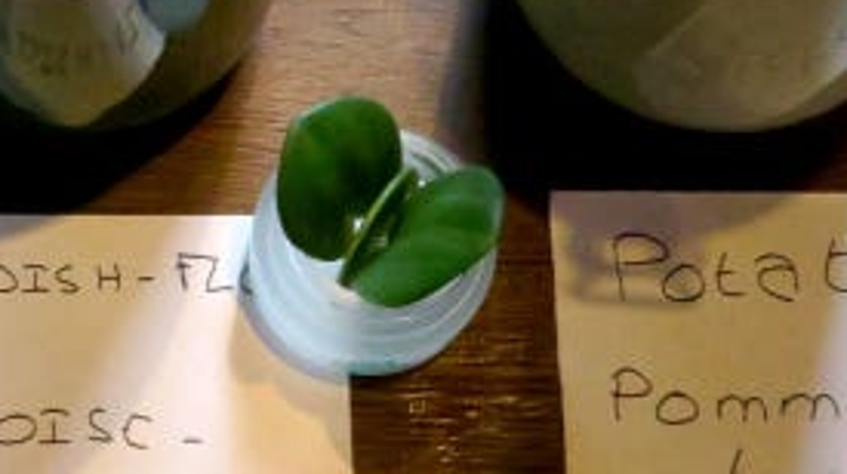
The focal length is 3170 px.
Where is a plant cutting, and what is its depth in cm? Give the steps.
Position in the image: (368, 244)
Edge pixels: (337, 373), (392, 115)
Apparent size = √((392 − 337)² + (373 − 115)²) = 264 px
Actual size ≈ 6.1 cm
Depth = focal length × actual size ÷ apparent size = 3170 × 6.1 ÷ 264 = 73.2 cm
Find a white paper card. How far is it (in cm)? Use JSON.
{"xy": [836, 389], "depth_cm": 78.5}
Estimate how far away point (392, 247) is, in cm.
72.5
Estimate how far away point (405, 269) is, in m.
0.72
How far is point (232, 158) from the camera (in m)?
0.81
